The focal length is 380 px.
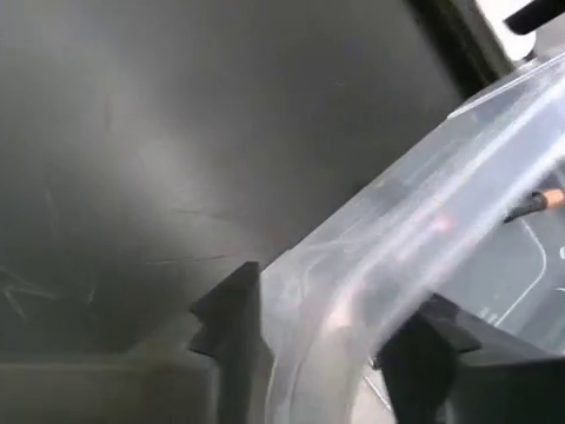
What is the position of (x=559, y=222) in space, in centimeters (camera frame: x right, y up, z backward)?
(20.4, -0.7, -28.4)

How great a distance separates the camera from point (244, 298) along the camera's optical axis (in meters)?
0.08

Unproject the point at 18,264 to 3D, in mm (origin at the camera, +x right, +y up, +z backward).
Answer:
(-120, -24, -169)

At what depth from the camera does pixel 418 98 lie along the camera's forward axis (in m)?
0.26

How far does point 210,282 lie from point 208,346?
0.14 metres

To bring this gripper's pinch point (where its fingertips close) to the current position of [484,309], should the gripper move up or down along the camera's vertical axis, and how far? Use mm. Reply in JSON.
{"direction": "down", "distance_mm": 45}

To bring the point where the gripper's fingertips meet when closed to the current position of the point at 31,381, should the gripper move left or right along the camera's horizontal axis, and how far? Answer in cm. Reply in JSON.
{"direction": "left", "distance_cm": 3.1}

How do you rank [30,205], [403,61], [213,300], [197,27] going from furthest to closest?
[403,61], [197,27], [30,205], [213,300]

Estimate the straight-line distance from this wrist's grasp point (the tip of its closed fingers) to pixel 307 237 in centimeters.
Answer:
10.9

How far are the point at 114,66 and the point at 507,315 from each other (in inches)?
11.29

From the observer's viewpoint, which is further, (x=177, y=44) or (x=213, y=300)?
(x=177, y=44)

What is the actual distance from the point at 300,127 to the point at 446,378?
18.2cm

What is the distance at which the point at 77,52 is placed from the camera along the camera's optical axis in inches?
7.46

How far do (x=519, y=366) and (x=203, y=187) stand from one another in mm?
174

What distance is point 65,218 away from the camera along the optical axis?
178 millimetres

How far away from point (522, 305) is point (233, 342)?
10.37 inches

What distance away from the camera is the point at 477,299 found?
251mm

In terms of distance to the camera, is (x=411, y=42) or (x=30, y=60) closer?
(x=30, y=60)

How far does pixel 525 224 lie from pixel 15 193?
314 mm

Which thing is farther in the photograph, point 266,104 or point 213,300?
point 266,104

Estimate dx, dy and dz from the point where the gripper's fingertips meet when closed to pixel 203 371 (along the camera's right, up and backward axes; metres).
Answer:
(-0.019, -0.003, 0.056)

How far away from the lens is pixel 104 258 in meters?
0.18

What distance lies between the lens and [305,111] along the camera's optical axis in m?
0.23

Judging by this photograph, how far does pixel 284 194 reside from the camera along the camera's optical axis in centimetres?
21.7

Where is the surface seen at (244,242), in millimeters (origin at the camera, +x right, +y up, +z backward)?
(-21, -16, -206)

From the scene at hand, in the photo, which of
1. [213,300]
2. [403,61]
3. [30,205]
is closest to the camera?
[213,300]

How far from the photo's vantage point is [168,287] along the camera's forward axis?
19.0cm
